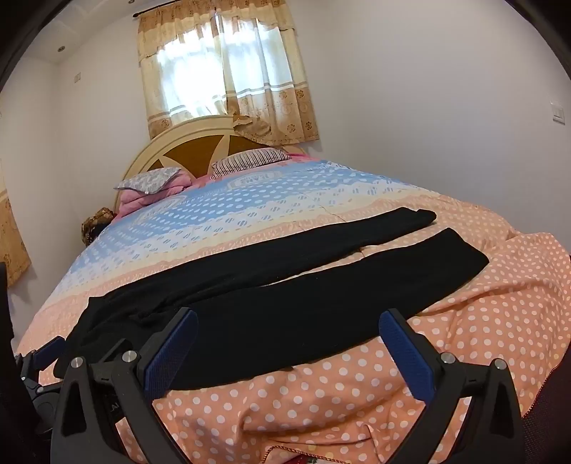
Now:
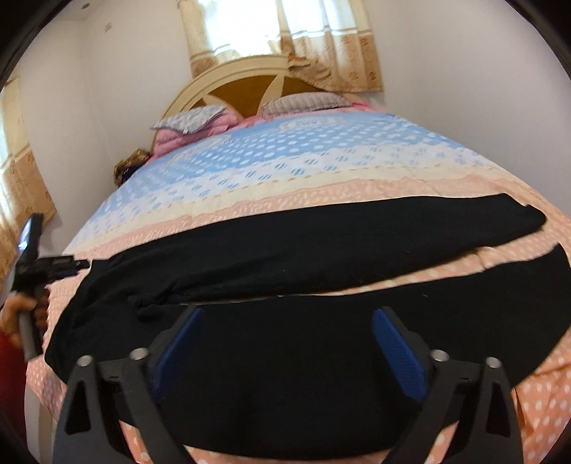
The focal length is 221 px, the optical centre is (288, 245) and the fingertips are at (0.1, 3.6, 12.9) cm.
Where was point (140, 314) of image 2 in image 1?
[142, 322]
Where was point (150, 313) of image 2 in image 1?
[152, 319]
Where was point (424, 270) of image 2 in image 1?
[319, 266]
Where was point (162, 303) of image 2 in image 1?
[160, 311]
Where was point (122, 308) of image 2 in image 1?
[126, 323]
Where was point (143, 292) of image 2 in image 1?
[143, 308]
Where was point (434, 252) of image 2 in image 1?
[326, 255]
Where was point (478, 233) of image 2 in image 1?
[364, 239]
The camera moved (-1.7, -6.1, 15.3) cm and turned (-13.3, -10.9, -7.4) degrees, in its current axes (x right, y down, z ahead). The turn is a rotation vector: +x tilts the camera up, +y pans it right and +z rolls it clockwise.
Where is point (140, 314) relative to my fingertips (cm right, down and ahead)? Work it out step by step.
In image 1: (142, 322)
Lens distortion: significant, but it mostly cancels in the depth
Without the rotation = (142, 322) rotated by (13.3, 10.9, 7.4) degrees = (196, 249)
Shift in y = 249 - 314 = -65 px
Pixels from centre = 249 - 245 = 4 px
Depth = (focal length * move down - pixels from centre * move ahead) / shift = (221 * (-6.1) - 4 * 15.3) / (-65) = (-1348.1 - 61.2) / (-65) = -1409.3 / (-65) = 21.7 cm
Right of the camera: about -18.3 cm
Down from the camera: about 8.5 cm
From the fingertips = (right, down, depth) - fingertips = (-18.3, 8.5, 21.7) - (0.1, 3.6, 12.9) = (-18.4, 4.9, 8.8) cm
Between the fingers? no
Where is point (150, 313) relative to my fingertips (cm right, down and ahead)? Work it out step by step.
In image 1: (152, 319)
Lens distortion: significant, but it mostly cancels in the depth
Without the rotation = (152, 319) rotated by (13.3, 10.9, 7.4) degrees = (204, 248)
Shift in y = 248 - 313 = -65 px
Pixels from centre = 248 - 245 = 3 px
Depth = (focal length * move down - pixels from centre * move ahead) / shift = (221 * (-6.1) - 3 * 15.3) / (-65) = (-1348.1 - 45.9) / (-65) = -1394 / (-65) = 21.4 cm
Right of the camera: about -16.3 cm
Down from the camera: about 8.0 cm
From the fingertips = (right, down, depth) - fingertips = (-16.3, 8.0, 21.4) - (0.1, 3.6, 12.9) = (-16.4, 4.4, 8.5) cm
Between the fingers? no
